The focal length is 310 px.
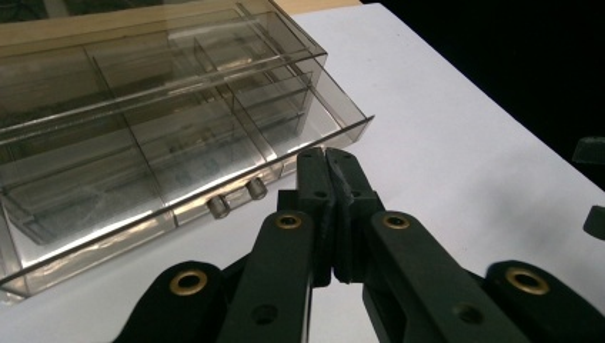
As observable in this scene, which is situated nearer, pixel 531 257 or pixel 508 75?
pixel 531 257

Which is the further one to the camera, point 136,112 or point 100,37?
point 100,37

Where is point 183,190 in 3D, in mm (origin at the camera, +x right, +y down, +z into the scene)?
(-100, 16, 258)

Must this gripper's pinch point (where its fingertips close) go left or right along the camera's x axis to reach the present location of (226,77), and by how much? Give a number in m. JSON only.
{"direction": "left", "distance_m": 0.060}

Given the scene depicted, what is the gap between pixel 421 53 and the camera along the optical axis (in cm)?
46.7

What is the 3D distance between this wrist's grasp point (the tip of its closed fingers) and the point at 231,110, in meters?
0.146

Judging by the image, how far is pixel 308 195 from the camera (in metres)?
0.086

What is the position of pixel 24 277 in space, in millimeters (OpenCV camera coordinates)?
(-122, 47, 135)

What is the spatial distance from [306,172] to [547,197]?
15.01 inches

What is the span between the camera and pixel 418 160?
34.2 cm

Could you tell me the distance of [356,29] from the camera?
18.15 inches

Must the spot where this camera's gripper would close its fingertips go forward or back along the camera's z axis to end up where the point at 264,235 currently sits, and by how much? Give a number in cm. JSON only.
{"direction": "back", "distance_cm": 4.3}

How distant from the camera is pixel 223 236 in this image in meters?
0.246

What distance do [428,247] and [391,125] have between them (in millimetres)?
316

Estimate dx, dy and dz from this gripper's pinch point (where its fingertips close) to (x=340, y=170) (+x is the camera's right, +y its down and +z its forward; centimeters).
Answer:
(0.2, -0.8, -1.5)

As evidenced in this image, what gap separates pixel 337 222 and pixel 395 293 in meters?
0.030

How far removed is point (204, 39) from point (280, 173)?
7.18 inches

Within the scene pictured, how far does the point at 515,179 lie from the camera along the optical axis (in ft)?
1.179

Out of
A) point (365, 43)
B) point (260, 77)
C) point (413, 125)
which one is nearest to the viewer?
point (260, 77)

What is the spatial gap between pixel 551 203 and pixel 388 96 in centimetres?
22.3

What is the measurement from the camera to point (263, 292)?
2.16 inches

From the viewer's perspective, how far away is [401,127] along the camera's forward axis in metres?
0.364

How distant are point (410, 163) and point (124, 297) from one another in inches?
11.23

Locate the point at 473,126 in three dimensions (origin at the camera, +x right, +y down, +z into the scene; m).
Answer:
(0.219, -0.058, 0.396)

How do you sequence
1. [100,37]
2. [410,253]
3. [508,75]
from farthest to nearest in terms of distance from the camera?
1. [508,75]
2. [100,37]
3. [410,253]

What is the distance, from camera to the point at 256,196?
7.36 inches

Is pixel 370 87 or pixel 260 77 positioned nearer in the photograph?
pixel 260 77
